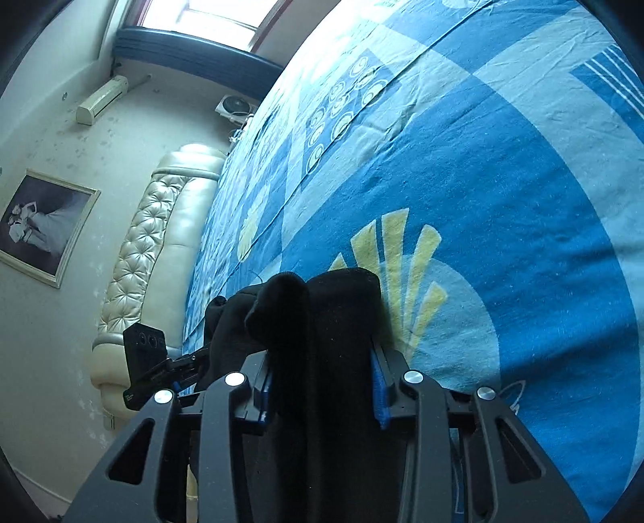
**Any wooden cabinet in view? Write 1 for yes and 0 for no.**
0

**How much further from the lens than the padded headboard located at (153, 241) is the spot at pixel (226, 67)? If it isn't there, say "None".**
Around 63.7 cm.

**What's the distance to the spot at pixel (356, 258) from the camera position?**
Around 14.2 cm.

**please estimate depth for the bedsheet located at (523, 202)
If it isn't there, say "None".**
Around 6.5 cm.

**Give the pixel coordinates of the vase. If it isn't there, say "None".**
None

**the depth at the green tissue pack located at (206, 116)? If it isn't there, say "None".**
None

